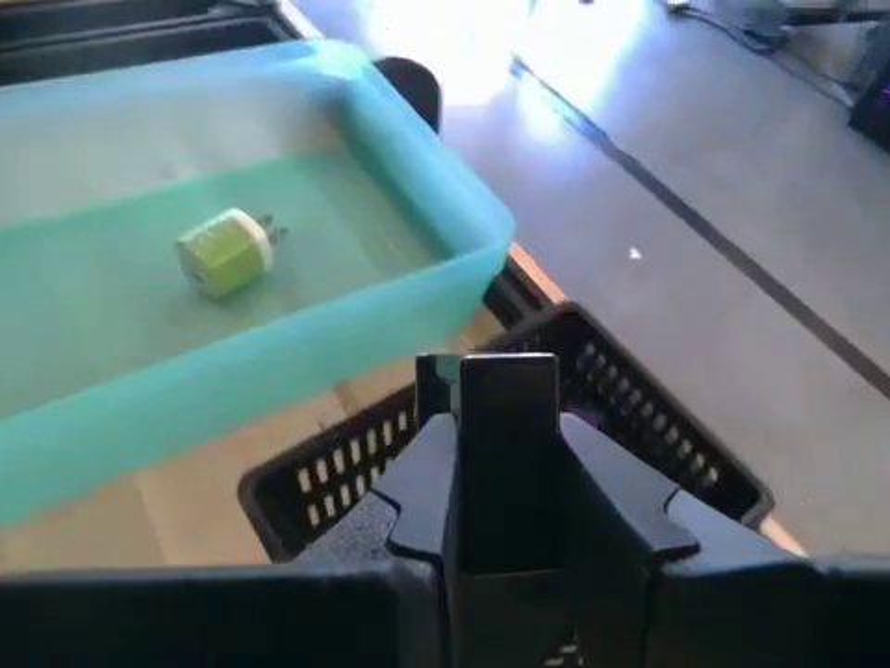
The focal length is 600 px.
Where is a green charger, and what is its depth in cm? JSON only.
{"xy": [228, 251], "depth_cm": 28.4}
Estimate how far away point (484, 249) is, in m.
0.252
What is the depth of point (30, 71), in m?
0.373
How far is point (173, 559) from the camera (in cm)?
22.3
